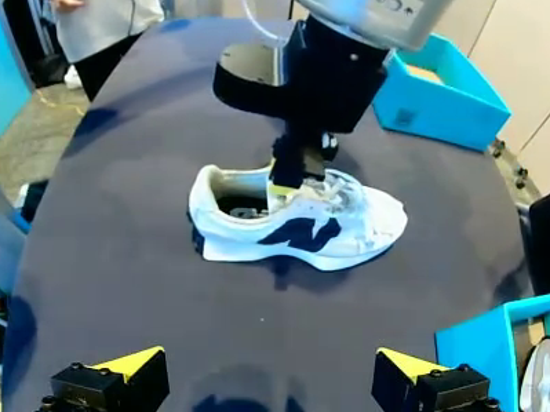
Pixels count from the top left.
Please report the distance between the lens and the white shoe at pixel (295, 222). I need it in cm. -> Roughly 32.1 cm
Let me know the depth of the surface at (223, 134). I need it in cm. -> Roughly 50.4 cm
Estimate depth: the surface at (432, 389). I need it in cm. -> Roughly 6.1 cm
The surface at (139, 181) is how far from the camera? I need it in cm. -> Roughly 43.4 cm
How much more distant from the viewpoint is the surface at (444, 327) than the surface at (124, 386)? I need it in cm. -> Roughly 27.4 cm
I'd like the distance from the camera to the surface at (407, 405). I need it in cm. -> Roughly 7.2 cm
quick q: the surface at (201, 256) under 87 cm from the cam? -> Yes
If you stretched a string from the surface at (139, 181) straight to the white shoe at pixel (295, 222), how long would it be? I need it in cm. -> Roughly 27.3 cm
